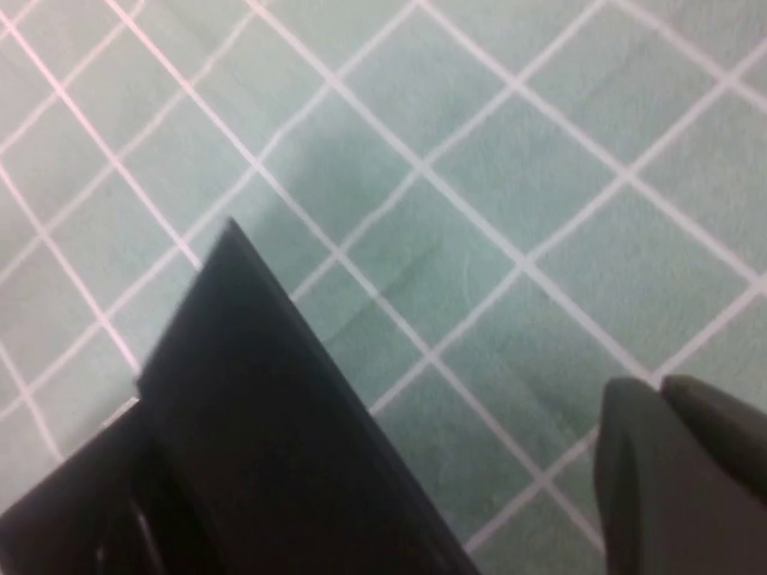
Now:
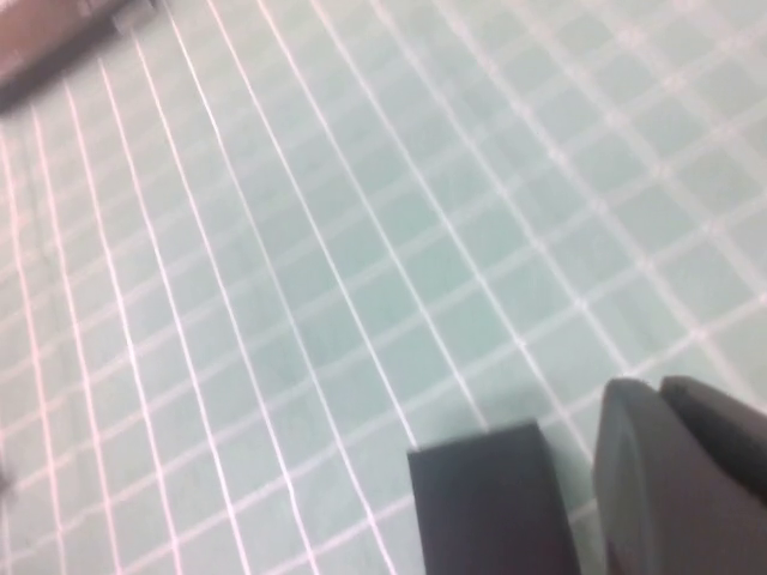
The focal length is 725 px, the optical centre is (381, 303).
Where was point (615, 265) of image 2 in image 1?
[306, 85]
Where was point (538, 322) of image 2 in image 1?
[220, 200]
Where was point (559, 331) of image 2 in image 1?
[249, 205]
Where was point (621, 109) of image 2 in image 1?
out of view
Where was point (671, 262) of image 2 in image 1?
[379, 61]
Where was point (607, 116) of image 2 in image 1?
out of view
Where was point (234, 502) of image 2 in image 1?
out of view
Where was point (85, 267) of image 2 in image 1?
out of view
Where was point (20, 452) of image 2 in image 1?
out of view
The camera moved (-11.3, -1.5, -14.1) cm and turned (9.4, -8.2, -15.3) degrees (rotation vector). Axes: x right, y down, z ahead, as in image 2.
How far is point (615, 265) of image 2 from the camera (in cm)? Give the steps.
In image 1: (306, 85)
Lens distortion: small
Without the rotation = (306, 85) rotated by (-9.4, 8.2, 15.3) degrees = (452, 210)
Parallax in x = 452 − 615 = -163 px
Pixels from centre = 452 − 381 = 71 px
Depth = (focal length × move right − pixels from centre × move ahead) ÷ parallax = (725 × (-11.3) − 71 × (-14.1)) ÷ (-163) = (-8192.5 − (-1001.1)) ÷ (-163) = -7191.4 ÷ (-163) = 44.1 cm
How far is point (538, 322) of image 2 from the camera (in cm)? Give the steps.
In image 1: (220, 200)
Lens distortion: small
Without the rotation = (220, 200) rotated by (-9.4, 8.2, 15.3) degrees = (343, 295)
Parallax in x = 343 − 538 = -195 px
Pixels from centre = 343 − 381 = -38 px
Depth = (focal length × move right − pixels from centre × move ahead) ÷ parallax = (725 × (-11.3) − (-38) × (-14.1)) ÷ (-195) = (-8192.5 − 535.8) ÷ (-195) = -8728.3 ÷ (-195) = 44.8 cm
